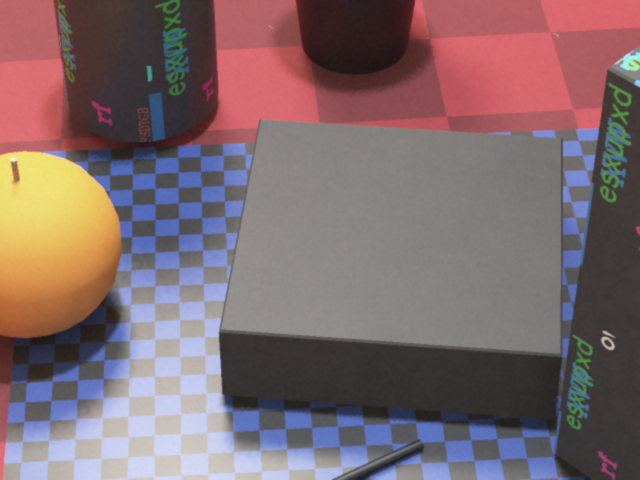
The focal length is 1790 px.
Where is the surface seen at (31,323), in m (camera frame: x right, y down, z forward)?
(-0.107, 0.031, 0.667)

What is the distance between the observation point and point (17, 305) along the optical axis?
0.66m

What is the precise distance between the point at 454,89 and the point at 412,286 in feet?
0.55

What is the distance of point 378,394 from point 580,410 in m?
0.08

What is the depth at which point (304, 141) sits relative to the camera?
0.73 metres

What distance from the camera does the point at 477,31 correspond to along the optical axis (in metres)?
0.84

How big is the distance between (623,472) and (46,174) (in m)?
0.24

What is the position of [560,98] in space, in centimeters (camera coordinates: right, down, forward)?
(10.8, -6.4, 80.5)

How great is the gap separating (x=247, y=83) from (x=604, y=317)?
0.27 meters

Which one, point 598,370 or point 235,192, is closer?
point 598,370

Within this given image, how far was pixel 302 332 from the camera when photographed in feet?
2.13

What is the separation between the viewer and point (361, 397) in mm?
668

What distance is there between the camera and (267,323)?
0.65 meters

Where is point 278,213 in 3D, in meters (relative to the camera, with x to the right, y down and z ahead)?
(-0.016, -0.010, 0.695)

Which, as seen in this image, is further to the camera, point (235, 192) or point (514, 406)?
point (235, 192)

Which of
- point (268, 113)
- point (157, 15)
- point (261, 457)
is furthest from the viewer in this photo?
point (268, 113)

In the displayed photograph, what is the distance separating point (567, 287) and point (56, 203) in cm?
20.7

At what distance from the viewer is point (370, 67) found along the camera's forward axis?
0.81 metres

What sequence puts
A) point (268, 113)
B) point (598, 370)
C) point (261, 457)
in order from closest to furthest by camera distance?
point (598, 370), point (261, 457), point (268, 113)

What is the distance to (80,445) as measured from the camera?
658 millimetres

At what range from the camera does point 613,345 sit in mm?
597

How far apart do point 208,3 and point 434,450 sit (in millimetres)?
218

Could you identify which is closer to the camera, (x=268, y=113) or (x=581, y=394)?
(x=581, y=394)
